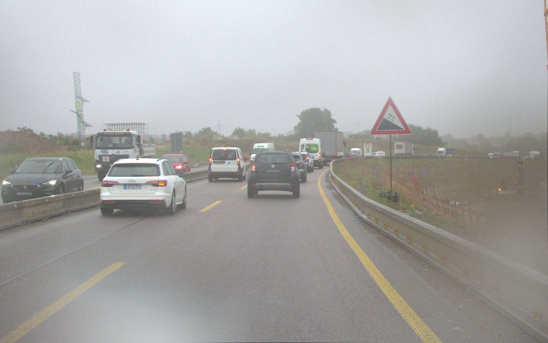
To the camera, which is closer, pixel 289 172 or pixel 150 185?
pixel 150 185

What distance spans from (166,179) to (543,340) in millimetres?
15808

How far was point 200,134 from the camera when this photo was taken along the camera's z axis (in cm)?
2290

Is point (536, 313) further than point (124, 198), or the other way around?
point (124, 198)

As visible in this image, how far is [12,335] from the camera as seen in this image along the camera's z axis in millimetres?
8159

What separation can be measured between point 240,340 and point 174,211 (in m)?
14.8

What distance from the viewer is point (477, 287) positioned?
10.7 m

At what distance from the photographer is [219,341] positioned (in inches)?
314

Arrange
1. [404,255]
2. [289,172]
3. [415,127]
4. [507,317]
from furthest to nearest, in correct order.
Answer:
[289,172] > [415,127] > [404,255] > [507,317]

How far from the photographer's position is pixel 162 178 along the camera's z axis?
74.8 feet

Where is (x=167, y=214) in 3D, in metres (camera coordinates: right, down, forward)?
(-2.43, 1.08, 22.76)

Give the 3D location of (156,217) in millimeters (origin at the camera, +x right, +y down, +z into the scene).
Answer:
(-2694, 1154, 22782)

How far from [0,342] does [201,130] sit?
15.2m

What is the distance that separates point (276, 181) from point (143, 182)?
1055 centimetres

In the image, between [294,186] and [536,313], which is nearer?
[536,313]

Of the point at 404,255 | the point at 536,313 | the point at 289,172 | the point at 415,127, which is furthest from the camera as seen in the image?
the point at 289,172

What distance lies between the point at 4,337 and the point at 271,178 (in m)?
24.8

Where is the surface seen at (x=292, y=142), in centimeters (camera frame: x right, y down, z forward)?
(57, -70, 2714)

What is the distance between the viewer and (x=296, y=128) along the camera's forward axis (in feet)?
88.8

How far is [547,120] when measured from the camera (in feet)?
85.5

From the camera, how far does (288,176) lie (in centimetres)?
3258

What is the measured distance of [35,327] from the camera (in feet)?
28.2

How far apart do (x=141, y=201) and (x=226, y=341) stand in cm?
1497
